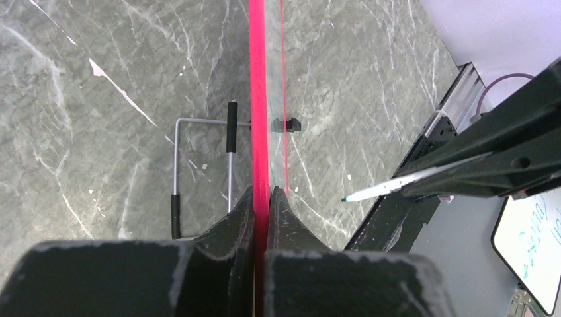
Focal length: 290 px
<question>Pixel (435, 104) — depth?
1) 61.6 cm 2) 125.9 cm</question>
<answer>1</answer>
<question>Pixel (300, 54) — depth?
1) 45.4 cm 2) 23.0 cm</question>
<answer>1</answer>
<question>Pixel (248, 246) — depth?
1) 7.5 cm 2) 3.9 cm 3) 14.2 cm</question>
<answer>1</answer>
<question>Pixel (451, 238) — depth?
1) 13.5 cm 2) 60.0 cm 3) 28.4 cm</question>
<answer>2</answer>
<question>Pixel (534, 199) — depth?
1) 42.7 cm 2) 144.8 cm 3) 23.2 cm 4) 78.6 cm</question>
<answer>4</answer>
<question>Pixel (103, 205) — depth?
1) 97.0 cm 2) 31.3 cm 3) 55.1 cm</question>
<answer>2</answer>
